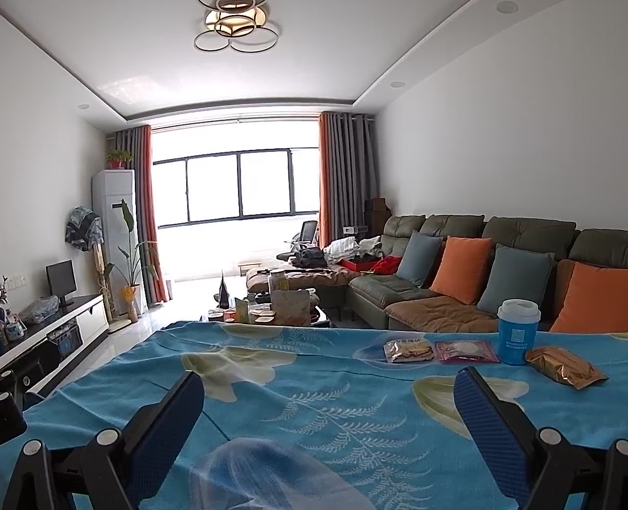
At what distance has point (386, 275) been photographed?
7.762 feet

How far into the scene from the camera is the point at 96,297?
2330mm

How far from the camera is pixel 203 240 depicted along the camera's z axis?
4.29m

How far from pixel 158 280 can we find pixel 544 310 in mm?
3737

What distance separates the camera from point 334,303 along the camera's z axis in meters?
2.51

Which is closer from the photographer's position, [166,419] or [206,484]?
[166,419]

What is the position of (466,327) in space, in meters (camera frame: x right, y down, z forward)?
(0.670, 0.306, 1.214)

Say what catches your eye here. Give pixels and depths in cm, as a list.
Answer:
- pink packet (466,352): 34.6 cm
- white lid (519,311): 30.8 cm
- blue floral cloth (325,422): 24.6 cm
- golden-brown packet (565,367): 24.4 cm
- yellow snack packet (408,350): 35.8 cm

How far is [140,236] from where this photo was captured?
3.26 meters

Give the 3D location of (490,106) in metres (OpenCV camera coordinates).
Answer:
(1.251, -1.120, 1.802)

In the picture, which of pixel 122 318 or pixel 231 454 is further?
pixel 122 318

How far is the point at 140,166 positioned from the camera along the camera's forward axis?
3230 millimetres

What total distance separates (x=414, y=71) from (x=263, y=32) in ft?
4.77

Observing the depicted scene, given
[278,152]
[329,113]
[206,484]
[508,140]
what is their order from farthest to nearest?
[278,152] > [329,113] > [508,140] > [206,484]

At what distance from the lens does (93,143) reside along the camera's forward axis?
2.82 m

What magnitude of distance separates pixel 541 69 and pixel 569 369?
6.523 feet

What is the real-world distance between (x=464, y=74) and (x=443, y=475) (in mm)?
2721

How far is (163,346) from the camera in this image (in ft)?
1.40
